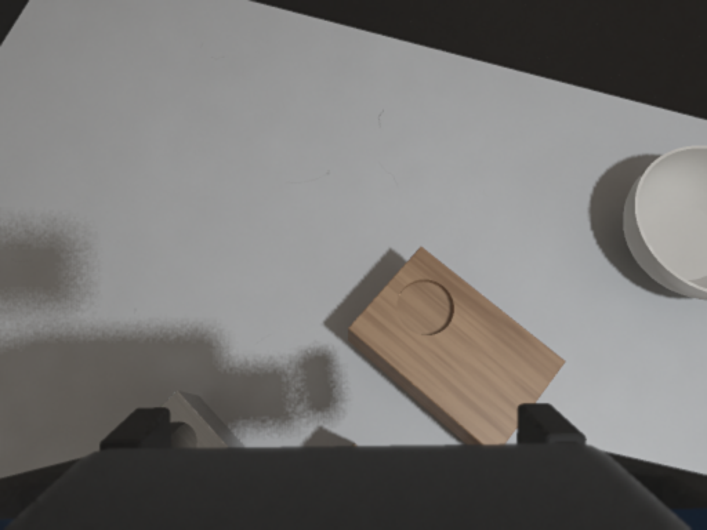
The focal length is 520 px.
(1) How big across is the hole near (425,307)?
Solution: about 2.7 centimeters
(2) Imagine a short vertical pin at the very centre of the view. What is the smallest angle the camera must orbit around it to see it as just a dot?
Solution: about 18 deg
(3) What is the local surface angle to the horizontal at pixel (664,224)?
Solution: about 0 deg
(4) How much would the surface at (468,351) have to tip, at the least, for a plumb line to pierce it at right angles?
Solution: about 0 deg
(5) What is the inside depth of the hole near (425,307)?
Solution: about 0.4 centimeters
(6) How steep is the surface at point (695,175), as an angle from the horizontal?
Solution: about 58 deg
